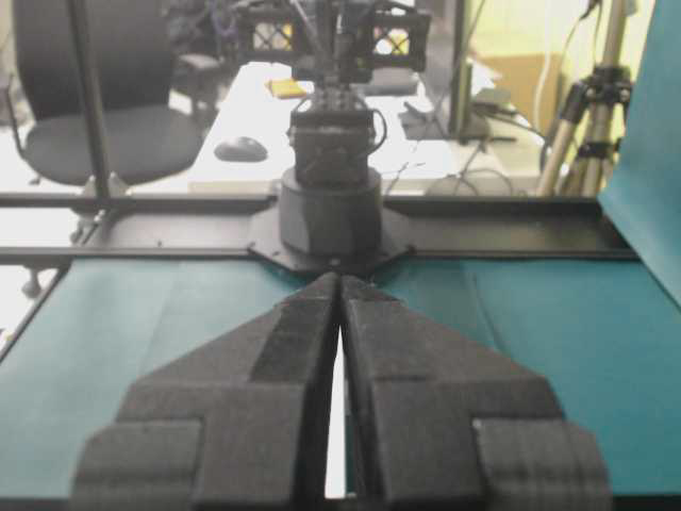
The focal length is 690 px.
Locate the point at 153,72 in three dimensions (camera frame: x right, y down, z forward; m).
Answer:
(-0.468, -0.495, 1.776)

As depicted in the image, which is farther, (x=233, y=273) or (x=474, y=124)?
(x=474, y=124)

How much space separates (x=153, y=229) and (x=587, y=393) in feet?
1.571

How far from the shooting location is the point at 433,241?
0.714 metres

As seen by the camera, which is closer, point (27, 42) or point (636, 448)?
point (636, 448)

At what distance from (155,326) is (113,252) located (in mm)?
141

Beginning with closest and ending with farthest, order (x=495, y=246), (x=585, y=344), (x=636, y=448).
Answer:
(x=636, y=448) → (x=585, y=344) → (x=495, y=246)

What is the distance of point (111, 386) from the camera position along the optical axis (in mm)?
514

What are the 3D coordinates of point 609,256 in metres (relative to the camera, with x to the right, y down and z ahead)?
(0.270, -0.009, 0.684)

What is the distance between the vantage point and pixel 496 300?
609 millimetres

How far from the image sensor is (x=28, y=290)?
0.689 meters

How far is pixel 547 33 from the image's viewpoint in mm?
2451

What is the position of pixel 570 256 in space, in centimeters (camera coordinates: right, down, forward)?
(23.2, -0.9, 68.3)

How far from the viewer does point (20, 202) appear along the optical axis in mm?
800

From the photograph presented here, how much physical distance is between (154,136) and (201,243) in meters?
0.996

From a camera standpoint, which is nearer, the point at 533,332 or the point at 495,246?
the point at 533,332

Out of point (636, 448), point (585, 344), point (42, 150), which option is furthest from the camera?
point (42, 150)

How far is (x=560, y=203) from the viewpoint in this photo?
0.783 metres

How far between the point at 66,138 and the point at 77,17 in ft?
3.331

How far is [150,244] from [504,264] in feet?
1.183

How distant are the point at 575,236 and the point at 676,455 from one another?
33.2 cm

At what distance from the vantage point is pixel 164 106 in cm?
185.5

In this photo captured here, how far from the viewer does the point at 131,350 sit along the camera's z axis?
554mm
